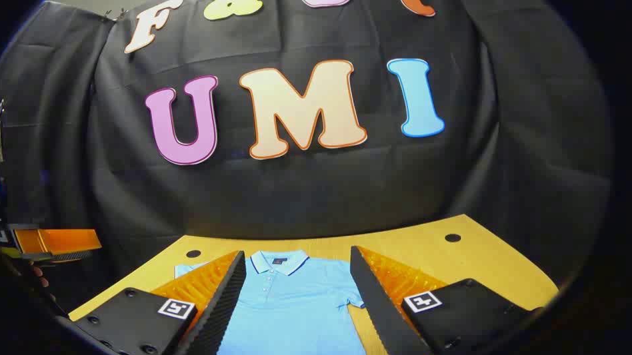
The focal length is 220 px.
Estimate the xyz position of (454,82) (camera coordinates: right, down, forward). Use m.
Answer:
(0.548, -0.393, 0.615)

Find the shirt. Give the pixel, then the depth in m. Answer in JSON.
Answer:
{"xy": [295, 320], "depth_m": 0.353}

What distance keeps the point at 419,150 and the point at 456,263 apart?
0.431 meters

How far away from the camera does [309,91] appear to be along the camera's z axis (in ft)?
1.984

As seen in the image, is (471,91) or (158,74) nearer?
(158,74)

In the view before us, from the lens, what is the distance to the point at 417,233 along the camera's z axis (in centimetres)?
64.8

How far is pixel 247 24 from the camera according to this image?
0.528 meters

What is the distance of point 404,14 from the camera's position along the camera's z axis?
0.546 meters

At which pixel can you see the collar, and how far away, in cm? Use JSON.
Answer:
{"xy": [277, 262], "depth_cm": 58.7}

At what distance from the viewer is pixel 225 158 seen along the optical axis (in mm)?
631

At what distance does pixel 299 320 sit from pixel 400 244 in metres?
0.399

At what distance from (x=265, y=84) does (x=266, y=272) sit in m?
0.630

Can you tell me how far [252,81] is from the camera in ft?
1.899

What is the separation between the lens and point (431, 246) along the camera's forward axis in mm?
556

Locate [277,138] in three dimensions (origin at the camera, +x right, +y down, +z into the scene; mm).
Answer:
(-114, -131, 622)

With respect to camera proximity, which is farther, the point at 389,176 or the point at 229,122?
the point at 389,176

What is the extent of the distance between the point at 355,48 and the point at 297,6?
0.963 ft

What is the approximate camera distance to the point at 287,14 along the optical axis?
538 mm
